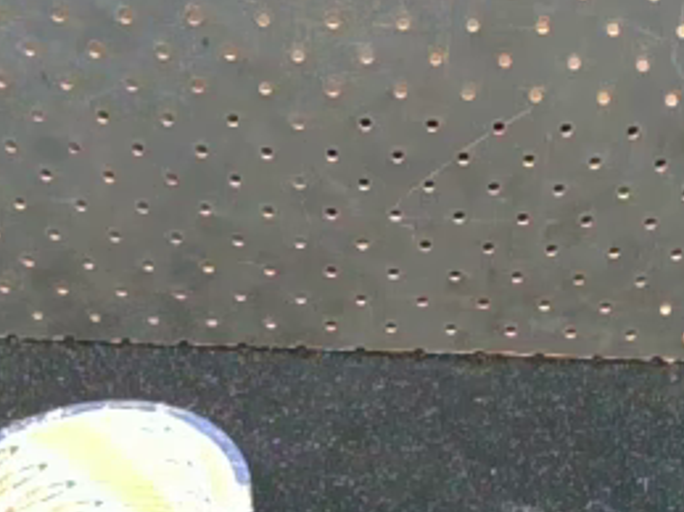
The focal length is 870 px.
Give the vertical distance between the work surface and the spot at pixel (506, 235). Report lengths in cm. roughly 5.8 centimeters
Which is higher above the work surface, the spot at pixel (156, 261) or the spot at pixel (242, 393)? the spot at pixel (156, 261)
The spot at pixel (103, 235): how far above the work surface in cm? roughly 5.2 centimeters
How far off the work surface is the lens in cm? roughly 23.2 centimeters
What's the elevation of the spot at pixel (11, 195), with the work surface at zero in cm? roughly 6.8 centimeters
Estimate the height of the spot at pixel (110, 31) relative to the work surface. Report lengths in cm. roughly 13.6 centimeters
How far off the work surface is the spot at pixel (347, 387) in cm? roughly 0.0 centimeters
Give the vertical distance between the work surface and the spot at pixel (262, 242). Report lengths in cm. roughly 5.1 centimeters
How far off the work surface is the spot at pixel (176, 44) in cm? roughly 13.2 centimeters
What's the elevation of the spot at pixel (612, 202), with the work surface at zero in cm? roughly 7.4 centimeters
